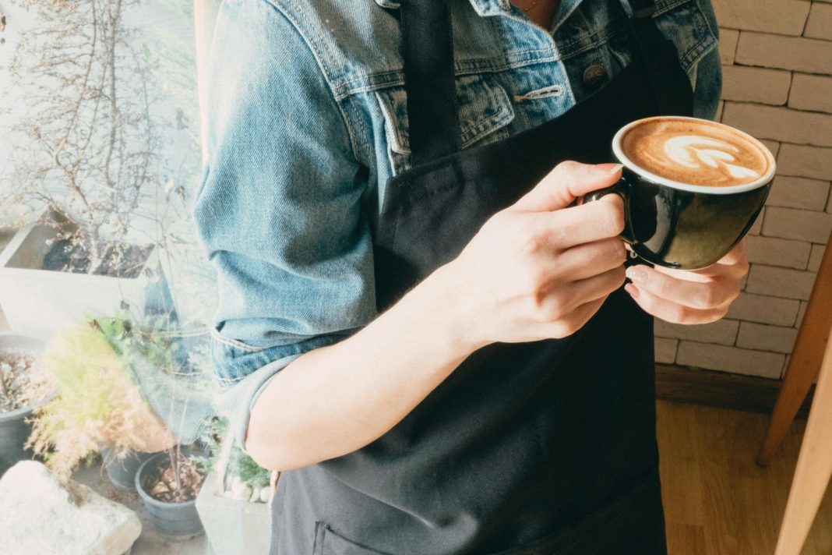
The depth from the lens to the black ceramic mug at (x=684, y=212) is 71.8 cm.
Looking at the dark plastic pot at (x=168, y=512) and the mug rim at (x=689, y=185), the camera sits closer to the mug rim.
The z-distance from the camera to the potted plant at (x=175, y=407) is 140.4 cm.
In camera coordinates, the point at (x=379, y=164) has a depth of 85.0 cm.
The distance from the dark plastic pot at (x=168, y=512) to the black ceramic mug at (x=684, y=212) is 95.3 cm.
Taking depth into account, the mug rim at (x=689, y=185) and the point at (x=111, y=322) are 77.6 cm apart.
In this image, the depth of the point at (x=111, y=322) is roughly 128.4 cm.
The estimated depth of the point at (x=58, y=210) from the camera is 116.5 cm.
